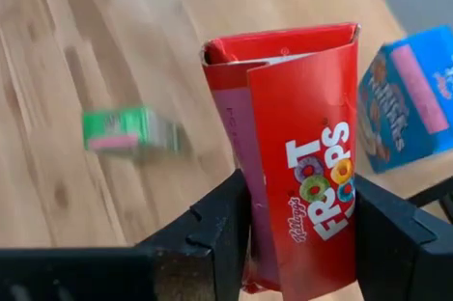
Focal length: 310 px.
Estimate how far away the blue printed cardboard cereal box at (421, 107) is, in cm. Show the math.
True size ≈ 6.8 cm
Opposite edges: (399, 40), (436, 152)
Size in pixels = √((436 − 399)² + (152 − 40)²) = 118 px
Depth = focal length × true size ÷ size in pixels = 310 × 6.8 ÷ 118 = 17.9 cm
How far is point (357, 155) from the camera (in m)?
0.289
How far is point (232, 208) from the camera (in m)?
0.076
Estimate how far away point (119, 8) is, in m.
0.511
